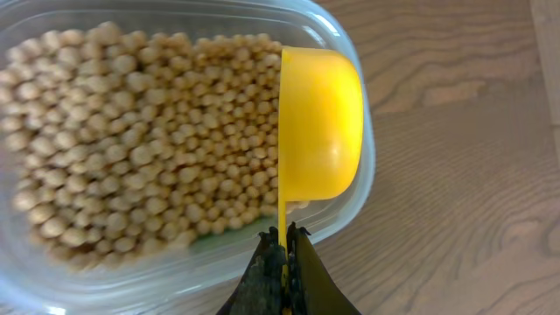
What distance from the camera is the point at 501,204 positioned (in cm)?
33.6

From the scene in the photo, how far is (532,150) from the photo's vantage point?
378 millimetres

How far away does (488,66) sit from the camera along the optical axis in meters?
0.348

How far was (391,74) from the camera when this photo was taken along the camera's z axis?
10.54 inches

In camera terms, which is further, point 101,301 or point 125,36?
point 125,36

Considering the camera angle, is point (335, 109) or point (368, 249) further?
point (368, 249)

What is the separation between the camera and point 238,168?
140 mm

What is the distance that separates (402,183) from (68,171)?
0.824 feet

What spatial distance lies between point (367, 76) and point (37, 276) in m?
0.252

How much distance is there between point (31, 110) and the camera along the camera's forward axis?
0.326 ft

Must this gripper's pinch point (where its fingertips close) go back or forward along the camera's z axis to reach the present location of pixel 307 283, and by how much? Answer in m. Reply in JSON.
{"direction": "back", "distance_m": 0.032}

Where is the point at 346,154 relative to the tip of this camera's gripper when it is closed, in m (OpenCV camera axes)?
(0.024, -0.035, 0.003)

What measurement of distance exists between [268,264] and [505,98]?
42.3cm

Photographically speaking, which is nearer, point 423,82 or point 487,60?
point 423,82

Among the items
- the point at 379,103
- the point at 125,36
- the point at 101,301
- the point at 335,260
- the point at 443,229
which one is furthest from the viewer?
the point at 443,229

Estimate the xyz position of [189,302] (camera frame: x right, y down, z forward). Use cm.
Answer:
(-5.3, 8.9, 17.1)

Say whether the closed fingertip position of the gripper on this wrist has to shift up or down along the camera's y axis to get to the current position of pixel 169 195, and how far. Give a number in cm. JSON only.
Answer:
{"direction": "up", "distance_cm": 1.8}

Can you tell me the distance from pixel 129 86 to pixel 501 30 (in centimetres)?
45.8

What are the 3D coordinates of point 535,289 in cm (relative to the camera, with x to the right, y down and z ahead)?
(32.6, 16.8, 35.6)

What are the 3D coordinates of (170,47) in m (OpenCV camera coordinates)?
(-0.048, -0.049, 0.127)

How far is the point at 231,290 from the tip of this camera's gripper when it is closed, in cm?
10.7

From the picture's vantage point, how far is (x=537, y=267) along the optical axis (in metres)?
0.362

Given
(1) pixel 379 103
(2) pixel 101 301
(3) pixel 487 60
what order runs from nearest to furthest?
(2) pixel 101 301
(1) pixel 379 103
(3) pixel 487 60

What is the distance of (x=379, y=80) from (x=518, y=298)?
12.52 inches

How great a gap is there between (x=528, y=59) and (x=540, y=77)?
35 mm

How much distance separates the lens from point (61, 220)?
0.100 m

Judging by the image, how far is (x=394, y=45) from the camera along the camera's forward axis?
272 mm
